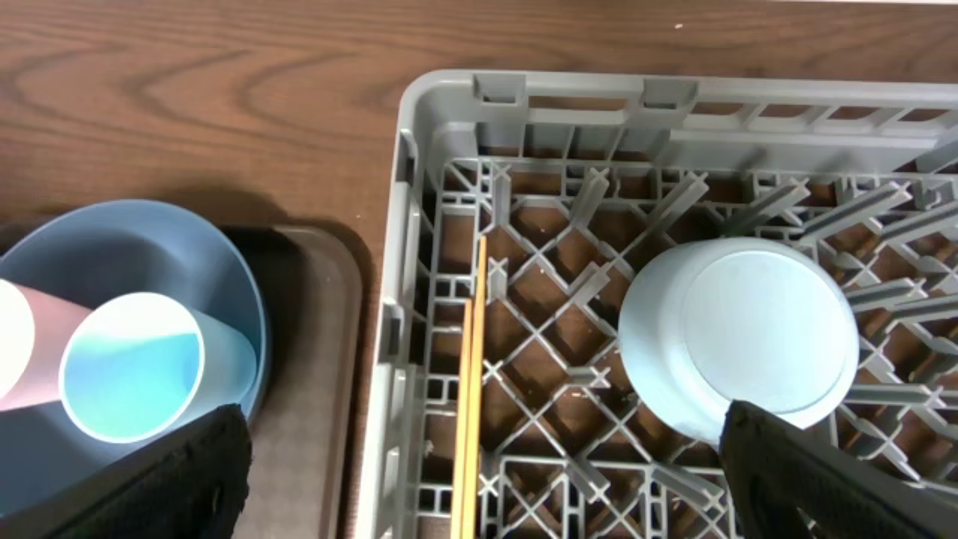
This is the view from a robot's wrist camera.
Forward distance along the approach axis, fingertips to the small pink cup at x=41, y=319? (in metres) approximately 0.155 m
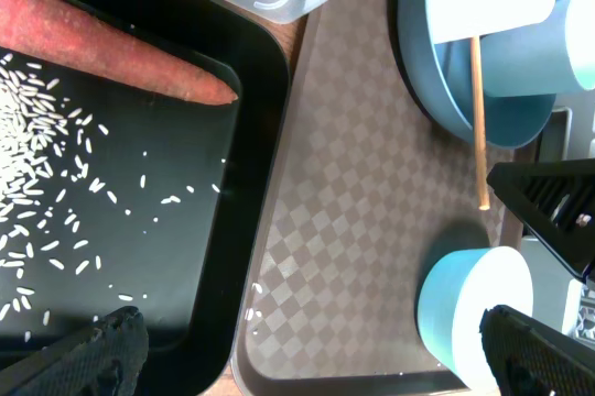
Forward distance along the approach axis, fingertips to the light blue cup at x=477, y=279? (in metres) approximately 0.149 m
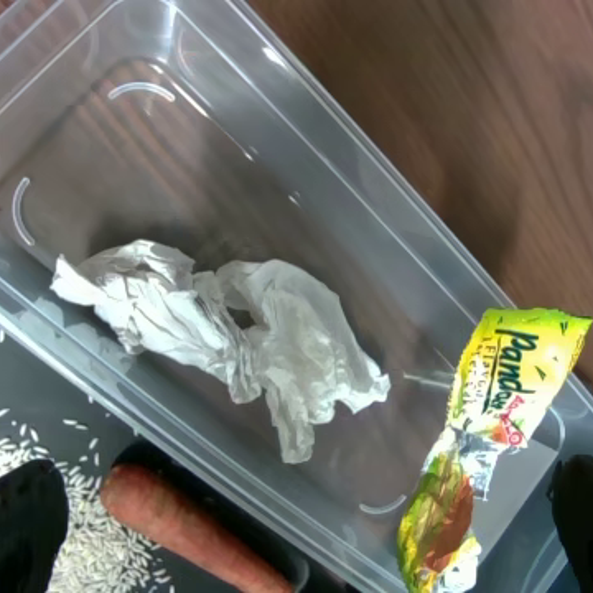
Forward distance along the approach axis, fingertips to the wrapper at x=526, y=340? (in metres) approximately 0.127 m
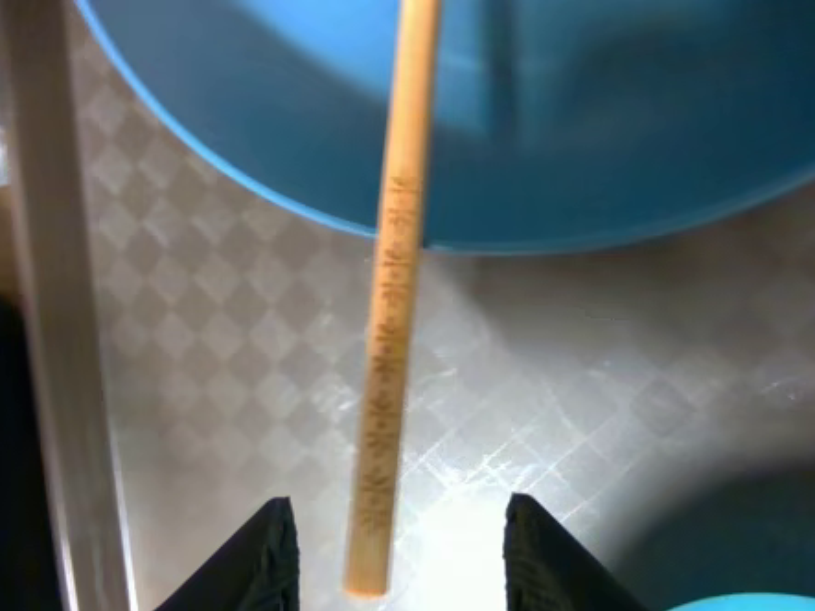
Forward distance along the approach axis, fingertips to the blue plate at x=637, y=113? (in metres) approximately 0.067 m
